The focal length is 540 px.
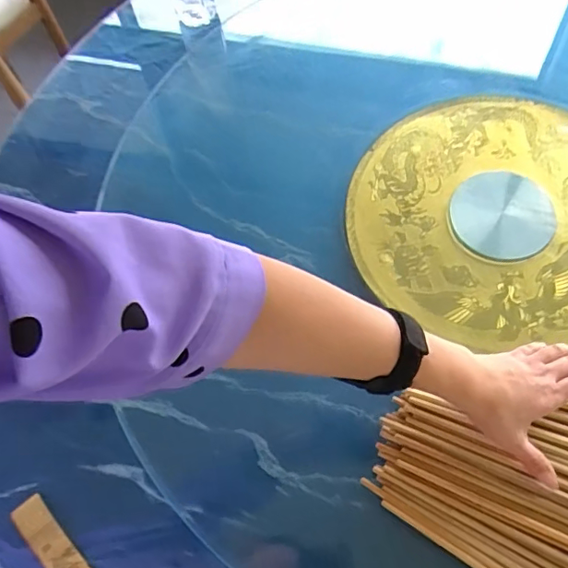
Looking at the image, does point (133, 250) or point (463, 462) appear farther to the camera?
point (463, 462)

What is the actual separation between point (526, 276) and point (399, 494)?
0.955ft

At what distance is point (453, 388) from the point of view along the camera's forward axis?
1.379ft

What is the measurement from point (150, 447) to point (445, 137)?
1.717 ft

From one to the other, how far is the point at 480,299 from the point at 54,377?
47.6 cm

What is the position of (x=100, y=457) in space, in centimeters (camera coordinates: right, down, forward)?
(-19.4, 18.5, 56.9)

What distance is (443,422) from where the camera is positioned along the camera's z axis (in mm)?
491

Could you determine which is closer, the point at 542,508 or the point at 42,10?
the point at 542,508

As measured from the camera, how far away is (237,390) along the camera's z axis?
0.598 meters

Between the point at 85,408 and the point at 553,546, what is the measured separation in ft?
1.615

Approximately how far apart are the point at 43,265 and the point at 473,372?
0.326 m

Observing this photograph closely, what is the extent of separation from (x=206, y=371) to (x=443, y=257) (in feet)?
1.250

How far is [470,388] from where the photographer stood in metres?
0.422

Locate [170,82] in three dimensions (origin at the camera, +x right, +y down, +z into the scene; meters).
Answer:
(-0.156, -0.276, 0.793)

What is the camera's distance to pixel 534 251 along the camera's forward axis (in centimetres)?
61.6

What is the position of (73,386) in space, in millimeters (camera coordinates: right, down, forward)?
(-111, 55, 289)

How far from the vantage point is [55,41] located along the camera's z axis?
1535mm

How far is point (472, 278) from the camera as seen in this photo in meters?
0.604

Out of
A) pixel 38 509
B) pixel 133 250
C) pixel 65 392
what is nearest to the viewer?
pixel 133 250

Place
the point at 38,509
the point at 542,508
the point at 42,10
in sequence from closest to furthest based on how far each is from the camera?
the point at 542,508, the point at 38,509, the point at 42,10

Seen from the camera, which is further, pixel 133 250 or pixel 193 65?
pixel 193 65

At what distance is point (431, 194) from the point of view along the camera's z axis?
662mm

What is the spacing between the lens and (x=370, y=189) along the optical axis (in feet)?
2.184
